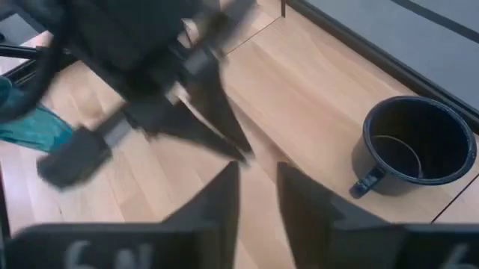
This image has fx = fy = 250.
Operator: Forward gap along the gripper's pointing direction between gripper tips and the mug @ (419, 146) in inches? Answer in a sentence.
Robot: Measured along the approach axis, the fingertips are short of the mug @ (419, 146) by 7.9 in.
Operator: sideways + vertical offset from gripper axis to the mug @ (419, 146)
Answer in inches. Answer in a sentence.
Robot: Aligning the claw with the mug @ (419, 146) in the tool frame takes 8.9 in to the right and 2.8 in down.
